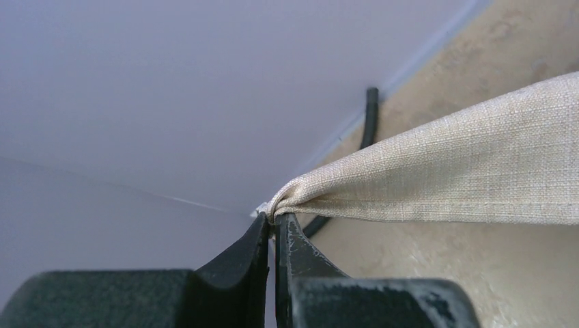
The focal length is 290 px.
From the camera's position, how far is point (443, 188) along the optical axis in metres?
0.128

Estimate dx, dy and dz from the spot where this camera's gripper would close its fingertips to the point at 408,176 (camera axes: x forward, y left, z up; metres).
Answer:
(-0.023, -0.057, 0.021)

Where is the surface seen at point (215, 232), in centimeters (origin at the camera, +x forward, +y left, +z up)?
(61.7, 16.5, -13.8)

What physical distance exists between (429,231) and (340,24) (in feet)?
1.164

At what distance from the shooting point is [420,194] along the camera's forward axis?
0.427 ft

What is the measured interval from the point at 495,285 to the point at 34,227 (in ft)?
2.017

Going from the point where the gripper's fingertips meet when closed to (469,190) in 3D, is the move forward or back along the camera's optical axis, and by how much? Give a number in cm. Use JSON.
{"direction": "back", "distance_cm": 2.1}

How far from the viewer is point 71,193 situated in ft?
1.492

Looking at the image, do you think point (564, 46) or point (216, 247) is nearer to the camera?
point (564, 46)

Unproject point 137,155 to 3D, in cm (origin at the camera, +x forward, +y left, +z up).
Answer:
(50.2, 26.9, 2.0)

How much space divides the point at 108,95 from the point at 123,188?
0.612 feet

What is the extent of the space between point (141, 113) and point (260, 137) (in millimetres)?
211

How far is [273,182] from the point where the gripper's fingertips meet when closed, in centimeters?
53.3

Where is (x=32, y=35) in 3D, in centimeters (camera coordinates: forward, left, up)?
(34.2, 30.7, 15.5)

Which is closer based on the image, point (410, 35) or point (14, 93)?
point (14, 93)

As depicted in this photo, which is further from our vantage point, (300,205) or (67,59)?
(67,59)

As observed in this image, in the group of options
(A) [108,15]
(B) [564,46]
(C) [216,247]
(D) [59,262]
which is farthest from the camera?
(C) [216,247]

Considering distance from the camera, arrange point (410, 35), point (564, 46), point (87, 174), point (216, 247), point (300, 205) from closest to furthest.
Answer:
point (300, 205), point (564, 46), point (87, 174), point (410, 35), point (216, 247)

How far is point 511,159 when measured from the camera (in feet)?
0.388

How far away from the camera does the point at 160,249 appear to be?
1.635 feet

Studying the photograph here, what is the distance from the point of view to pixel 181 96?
456mm

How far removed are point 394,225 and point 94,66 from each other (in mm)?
504

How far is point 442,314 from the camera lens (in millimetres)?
32

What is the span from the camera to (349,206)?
5.27 inches

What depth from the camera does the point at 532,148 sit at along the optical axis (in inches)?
4.54

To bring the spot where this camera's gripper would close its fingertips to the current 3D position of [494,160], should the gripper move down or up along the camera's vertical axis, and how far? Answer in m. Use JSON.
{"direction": "up", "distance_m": 0.028}

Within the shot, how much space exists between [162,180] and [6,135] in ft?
0.743
